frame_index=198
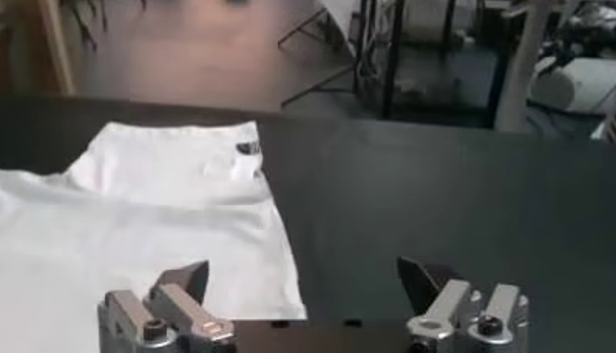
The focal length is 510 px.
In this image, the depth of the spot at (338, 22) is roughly 3109 mm.
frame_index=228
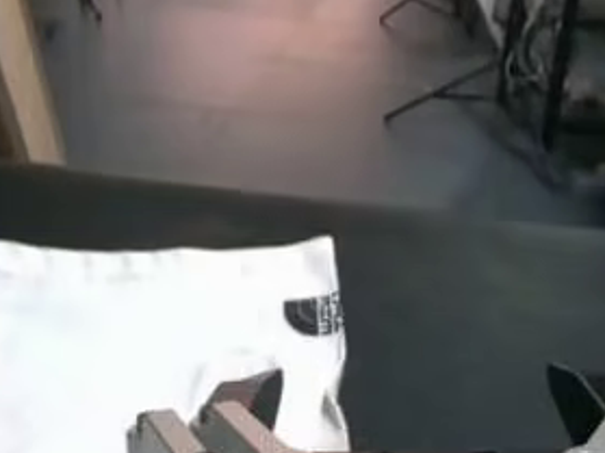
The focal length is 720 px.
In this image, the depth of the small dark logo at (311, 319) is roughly 333 mm.
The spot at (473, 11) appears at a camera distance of 3201 mm.
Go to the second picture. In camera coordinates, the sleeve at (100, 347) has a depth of 323 mm.
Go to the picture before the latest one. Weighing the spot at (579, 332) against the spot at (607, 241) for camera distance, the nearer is the spot at (579, 332).
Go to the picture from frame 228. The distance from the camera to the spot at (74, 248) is 384 mm.
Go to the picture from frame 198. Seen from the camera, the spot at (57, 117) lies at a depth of 597 mm.
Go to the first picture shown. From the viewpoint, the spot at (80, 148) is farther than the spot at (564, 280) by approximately 129 mm.
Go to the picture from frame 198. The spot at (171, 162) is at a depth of 525 mm.
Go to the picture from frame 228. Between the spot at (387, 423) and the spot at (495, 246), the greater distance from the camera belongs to the spot at (495, 246).
